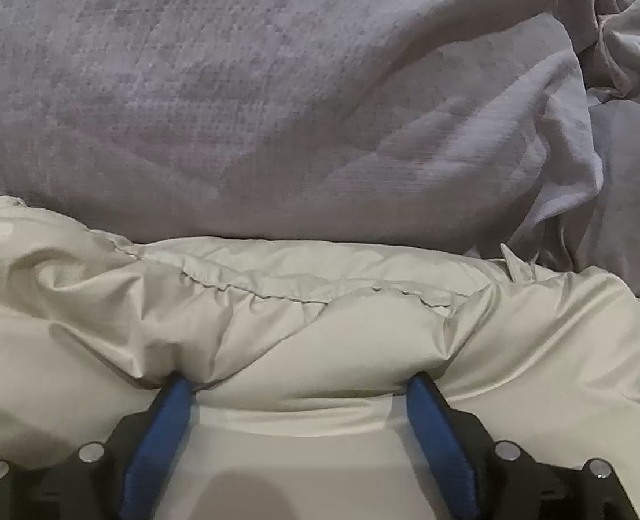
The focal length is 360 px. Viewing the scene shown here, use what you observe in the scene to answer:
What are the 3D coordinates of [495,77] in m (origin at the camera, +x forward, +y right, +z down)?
(0.136, 0.082, -0.087)

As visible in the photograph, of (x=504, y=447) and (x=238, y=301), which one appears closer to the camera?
(x=504, y=447)

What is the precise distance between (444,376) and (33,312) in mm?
140

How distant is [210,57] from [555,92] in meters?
0.175

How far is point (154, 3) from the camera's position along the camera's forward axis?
0.088 meters

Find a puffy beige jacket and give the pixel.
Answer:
(10,354)

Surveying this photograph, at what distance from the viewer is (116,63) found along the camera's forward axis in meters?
0.095

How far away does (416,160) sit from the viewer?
0.461ft

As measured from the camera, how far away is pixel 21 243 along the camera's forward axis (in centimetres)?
7.9

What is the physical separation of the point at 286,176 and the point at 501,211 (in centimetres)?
12.3

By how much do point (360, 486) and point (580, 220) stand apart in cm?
22.6

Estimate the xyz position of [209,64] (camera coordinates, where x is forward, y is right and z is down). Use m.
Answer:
(0.103, -0.036, -0.067)

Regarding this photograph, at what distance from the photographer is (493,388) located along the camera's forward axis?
0.114m

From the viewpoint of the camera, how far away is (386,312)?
0.372ft

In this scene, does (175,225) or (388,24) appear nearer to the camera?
(388,24)

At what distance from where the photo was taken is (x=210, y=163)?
0.121m

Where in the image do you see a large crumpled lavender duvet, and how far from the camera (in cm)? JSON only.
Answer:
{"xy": [242, 76], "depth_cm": 10.7}

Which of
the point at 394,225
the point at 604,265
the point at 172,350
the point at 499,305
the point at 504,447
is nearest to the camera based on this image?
the point at 504,447

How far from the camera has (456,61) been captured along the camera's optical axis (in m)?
0.126
